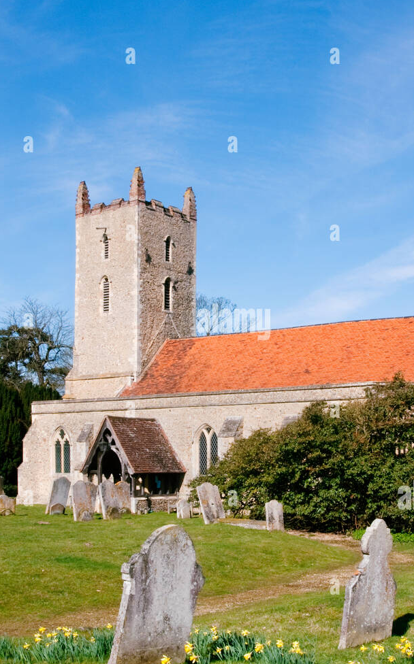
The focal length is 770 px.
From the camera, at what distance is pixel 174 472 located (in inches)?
1107

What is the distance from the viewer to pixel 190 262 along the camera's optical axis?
37565 millimetres

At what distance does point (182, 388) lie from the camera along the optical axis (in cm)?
3063

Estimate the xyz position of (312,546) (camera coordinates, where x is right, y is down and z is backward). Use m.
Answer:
(2.45, 4.98, -17.73)

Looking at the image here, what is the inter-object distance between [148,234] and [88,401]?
8294mm

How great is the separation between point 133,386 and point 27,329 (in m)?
21.9

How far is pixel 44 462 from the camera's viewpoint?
108 feet

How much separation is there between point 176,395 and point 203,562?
14826mm

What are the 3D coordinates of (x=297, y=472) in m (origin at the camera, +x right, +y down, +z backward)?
(2.54, 3.93, -21.45)

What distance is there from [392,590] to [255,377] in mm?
20219

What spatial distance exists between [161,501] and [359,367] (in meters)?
8.17

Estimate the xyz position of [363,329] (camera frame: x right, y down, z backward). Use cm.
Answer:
(583, -9, -2872)

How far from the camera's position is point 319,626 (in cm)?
891

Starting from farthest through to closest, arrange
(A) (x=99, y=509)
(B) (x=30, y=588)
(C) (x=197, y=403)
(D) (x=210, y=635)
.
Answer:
(C) (x=197, y=403) > (A) (x=99, y=509) > (B) (x=30, y=588) > (D) (x=210, y=635)

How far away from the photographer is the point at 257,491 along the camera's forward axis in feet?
74.6

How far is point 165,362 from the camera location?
110 ft

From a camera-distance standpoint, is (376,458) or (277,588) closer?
(277,588)

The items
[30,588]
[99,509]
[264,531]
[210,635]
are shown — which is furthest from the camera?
[99,509]

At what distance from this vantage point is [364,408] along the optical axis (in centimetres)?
2193

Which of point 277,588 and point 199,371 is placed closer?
point 277,588

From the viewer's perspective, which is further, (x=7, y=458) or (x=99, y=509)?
(x=7, y=458)

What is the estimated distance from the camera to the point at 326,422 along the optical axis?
2189 cm

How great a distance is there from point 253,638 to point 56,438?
26.1m
